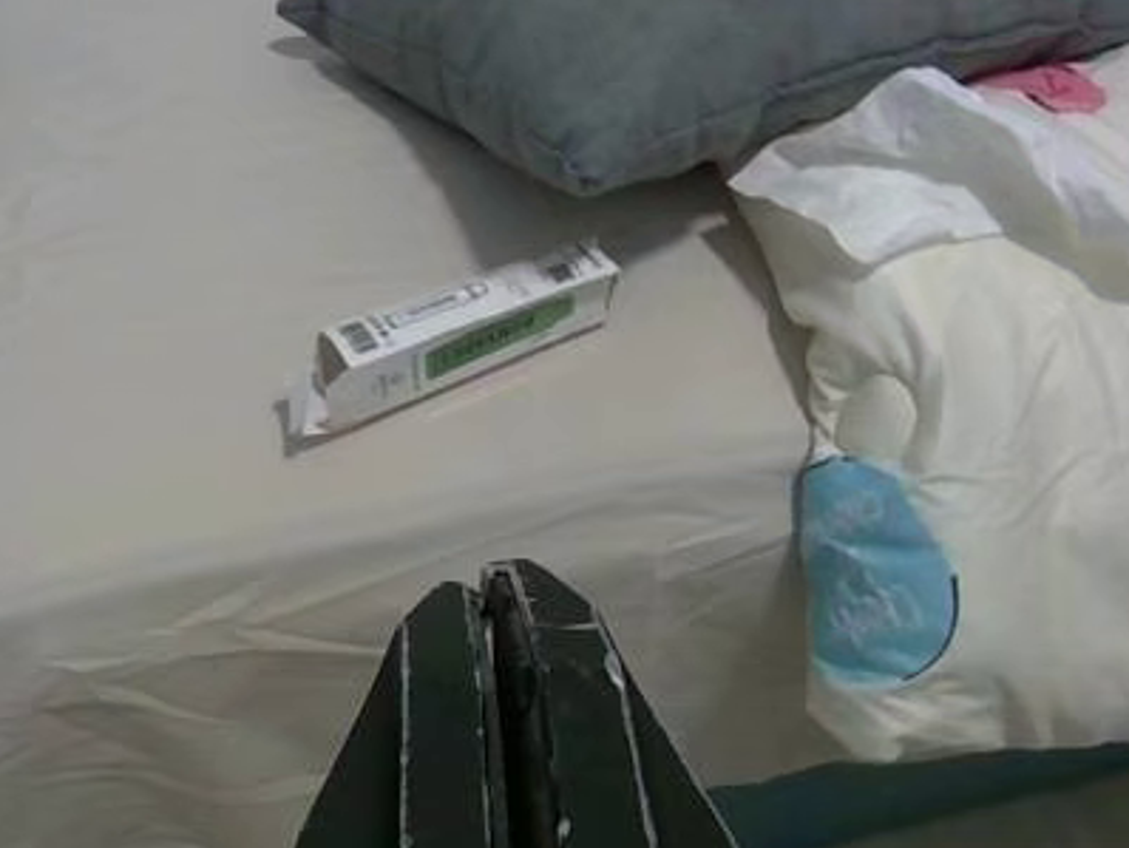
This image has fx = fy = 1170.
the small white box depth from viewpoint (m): 0.483
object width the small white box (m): 0.037
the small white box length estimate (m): 0.156
